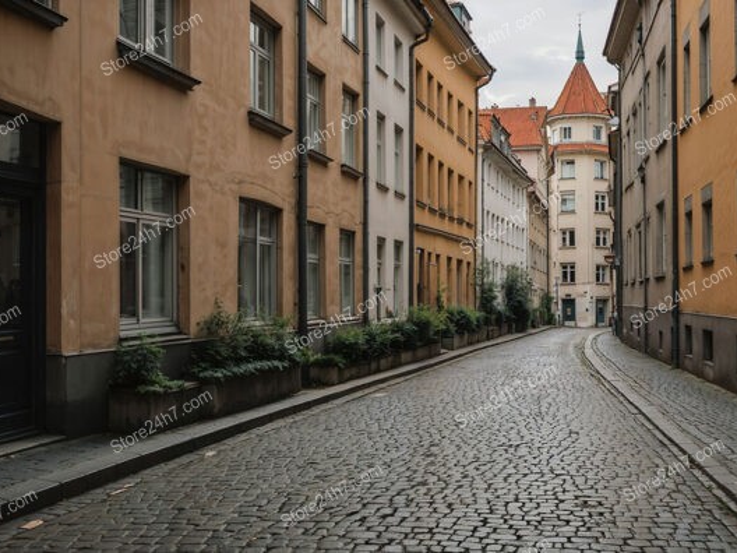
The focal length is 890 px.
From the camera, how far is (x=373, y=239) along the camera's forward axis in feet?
75.6

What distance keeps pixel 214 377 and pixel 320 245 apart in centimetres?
806

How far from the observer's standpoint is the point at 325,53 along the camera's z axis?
1899 centimetres

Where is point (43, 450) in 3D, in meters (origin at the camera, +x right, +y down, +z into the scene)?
(-3.19, 1.71, 8.90)

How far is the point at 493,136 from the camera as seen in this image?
1938 inches

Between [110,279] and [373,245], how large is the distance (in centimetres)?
1303

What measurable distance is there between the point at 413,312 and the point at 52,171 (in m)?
14.6

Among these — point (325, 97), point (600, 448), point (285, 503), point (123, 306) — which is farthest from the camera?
point (325, 97)

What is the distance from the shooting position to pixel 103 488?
7.87 meters

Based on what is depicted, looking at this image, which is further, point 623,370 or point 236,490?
point 623,370

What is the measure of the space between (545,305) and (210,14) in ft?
176

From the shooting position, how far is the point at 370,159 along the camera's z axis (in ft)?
75.4

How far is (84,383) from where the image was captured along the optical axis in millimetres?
9803

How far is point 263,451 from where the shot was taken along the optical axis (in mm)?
9590

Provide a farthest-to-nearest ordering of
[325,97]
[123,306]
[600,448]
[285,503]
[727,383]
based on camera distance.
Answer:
[325,97] > [727,383] > [123,306] > [600,448] > [285,503]

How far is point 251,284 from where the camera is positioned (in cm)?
1536

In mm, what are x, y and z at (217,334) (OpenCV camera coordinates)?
(-2184, 837, 12935)

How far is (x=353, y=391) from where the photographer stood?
15672mm

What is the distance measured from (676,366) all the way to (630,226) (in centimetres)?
1268

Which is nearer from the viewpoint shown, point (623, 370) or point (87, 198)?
point (87, 198)

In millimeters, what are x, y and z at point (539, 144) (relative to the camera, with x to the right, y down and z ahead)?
(15050, -11614, 77419)

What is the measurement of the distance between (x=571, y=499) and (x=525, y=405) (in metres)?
6.41

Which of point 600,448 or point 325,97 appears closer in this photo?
point 600,448
